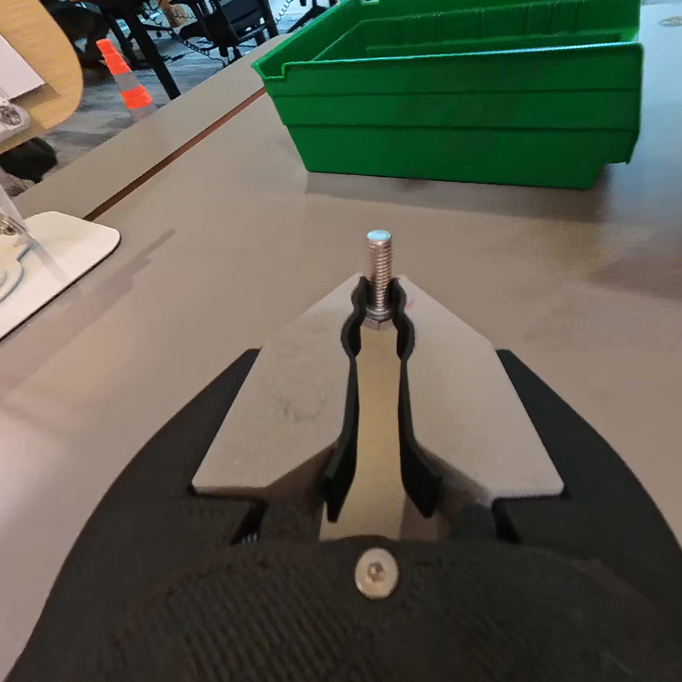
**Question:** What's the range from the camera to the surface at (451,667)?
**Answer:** Maybe 0.044 meters.

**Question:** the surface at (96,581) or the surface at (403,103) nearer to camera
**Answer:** Pretty sure it's the surface at (96,581).

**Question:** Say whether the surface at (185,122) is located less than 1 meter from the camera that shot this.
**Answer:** Yep.

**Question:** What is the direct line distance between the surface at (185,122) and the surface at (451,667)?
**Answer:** 0.662 meters

